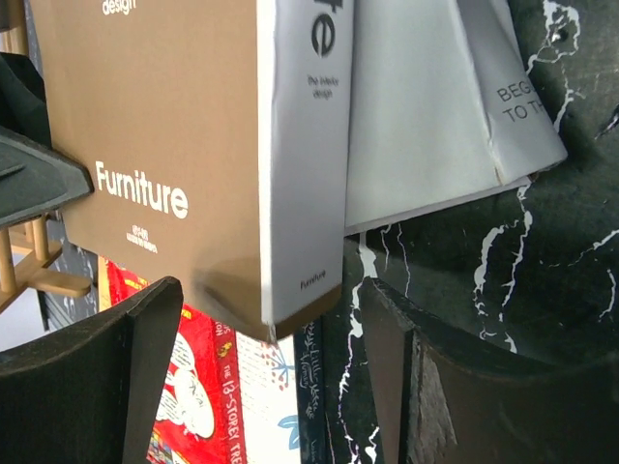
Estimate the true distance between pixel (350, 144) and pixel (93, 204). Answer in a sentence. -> The distance separating pixel (350, 144) and pixel (93, 204) is roughly 5.2 inches.
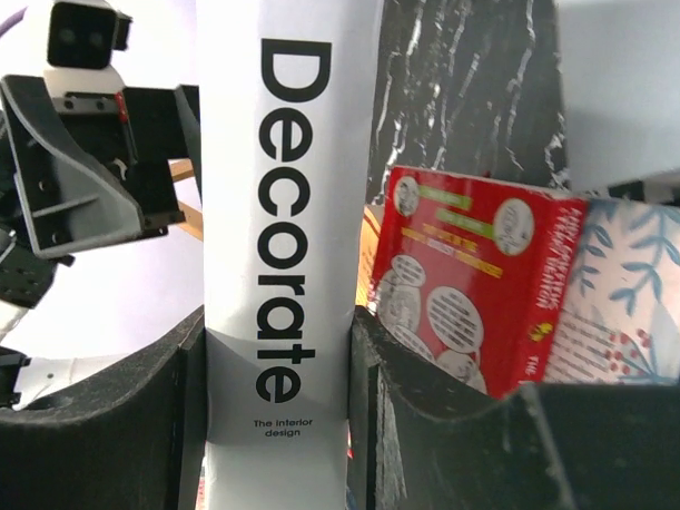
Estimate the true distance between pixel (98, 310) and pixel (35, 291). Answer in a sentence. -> The distance separating pixel (98, 310) and pixel (35, 291) is roughly 18.3 inches.
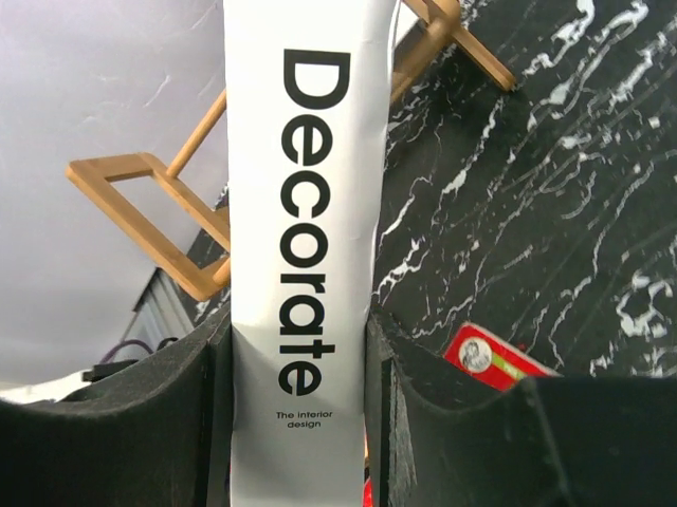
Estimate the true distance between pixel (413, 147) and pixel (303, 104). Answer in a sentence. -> The distance separating pixel (413, 147) and pixel (303, 104) is roughly 15.6 inches.
